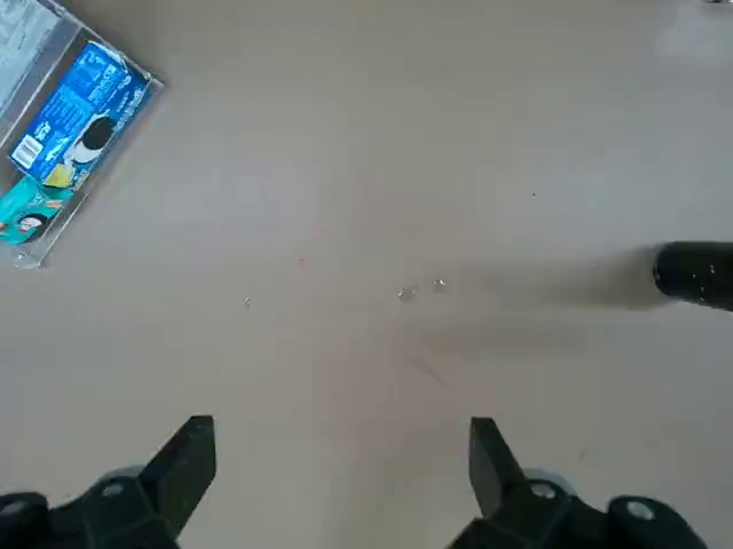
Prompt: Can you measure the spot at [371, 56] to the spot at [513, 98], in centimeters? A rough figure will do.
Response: roughly 20 centimeters

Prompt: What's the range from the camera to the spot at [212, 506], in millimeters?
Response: roughly 665 millimeters

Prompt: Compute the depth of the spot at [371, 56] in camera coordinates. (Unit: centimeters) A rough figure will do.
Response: roughly 60 centimeters

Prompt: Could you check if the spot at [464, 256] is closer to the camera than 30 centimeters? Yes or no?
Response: no

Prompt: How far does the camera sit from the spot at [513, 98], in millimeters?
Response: roughly 608 millimeters

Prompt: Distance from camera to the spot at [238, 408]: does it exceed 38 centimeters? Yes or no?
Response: yes

